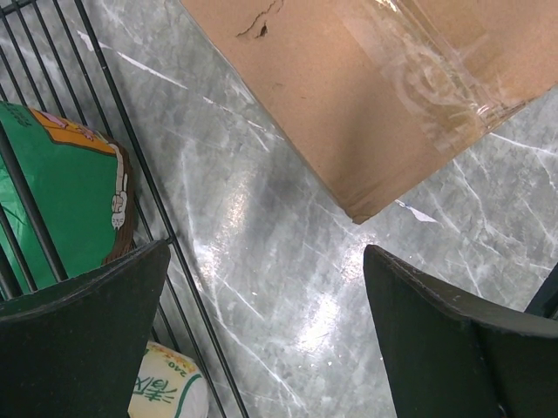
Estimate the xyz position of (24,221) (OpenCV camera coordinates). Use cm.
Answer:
(-12.4, 0.5, 16.5)

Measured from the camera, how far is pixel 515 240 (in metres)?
0.27

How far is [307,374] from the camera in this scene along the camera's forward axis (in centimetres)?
29.8

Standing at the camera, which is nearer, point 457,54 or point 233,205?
point 457,54

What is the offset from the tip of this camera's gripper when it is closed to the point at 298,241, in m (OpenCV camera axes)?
(0.023, 0.008, 0.134)

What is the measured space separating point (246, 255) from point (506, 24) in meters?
0.22

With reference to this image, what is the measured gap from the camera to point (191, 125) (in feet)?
0.91

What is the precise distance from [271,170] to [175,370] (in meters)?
0.17

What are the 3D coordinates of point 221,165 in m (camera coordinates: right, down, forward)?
(-0.046, -0.037, 0.279)

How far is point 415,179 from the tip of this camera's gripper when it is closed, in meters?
0.08

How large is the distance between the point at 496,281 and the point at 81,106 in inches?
14.64

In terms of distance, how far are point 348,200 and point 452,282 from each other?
6.55 inches

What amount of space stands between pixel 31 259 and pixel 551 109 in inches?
14.25

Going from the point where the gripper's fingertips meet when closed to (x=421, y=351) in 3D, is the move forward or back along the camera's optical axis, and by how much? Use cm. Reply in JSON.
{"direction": "back", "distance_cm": 6.1}

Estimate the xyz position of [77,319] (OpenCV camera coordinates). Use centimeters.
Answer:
(-5.0, 2.7, 8.4)

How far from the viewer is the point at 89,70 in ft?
0.90

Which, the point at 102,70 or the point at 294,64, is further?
the point at 102,70

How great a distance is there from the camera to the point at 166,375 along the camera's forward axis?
24.9 centimetres

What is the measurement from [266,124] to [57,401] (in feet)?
0.75

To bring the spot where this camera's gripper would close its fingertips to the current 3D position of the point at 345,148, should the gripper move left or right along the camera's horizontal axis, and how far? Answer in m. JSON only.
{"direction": "right", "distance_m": 0.040}

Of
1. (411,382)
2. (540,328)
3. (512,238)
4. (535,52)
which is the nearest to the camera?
(540,328)

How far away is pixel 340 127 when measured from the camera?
170 mm

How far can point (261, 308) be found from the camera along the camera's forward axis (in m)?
0.29

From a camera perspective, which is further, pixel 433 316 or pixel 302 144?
pixel 302 144

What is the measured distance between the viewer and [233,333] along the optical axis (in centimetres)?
29.7

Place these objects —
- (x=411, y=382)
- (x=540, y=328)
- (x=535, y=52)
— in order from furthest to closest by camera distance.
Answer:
1. (x=535, y=52)
2. (x=411, y=382)
3. (x=540, y=328)

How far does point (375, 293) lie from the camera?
13.2cm
